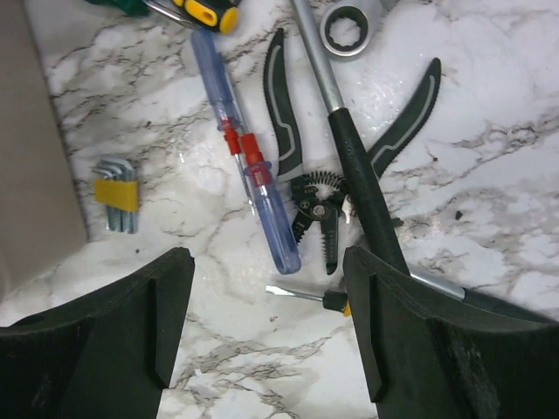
pixel <54, 112> observed depth:
26.2 centimeters
pixel <301, 376> distance to camera:
28.2 centimeters
estimated depth of pixel <378, 146>:
23.6 centimeters
pixel <251, 16> distance to camera:
23.8 centimeters
pixel <205, 384> depth estimate:
29.1 centimeters
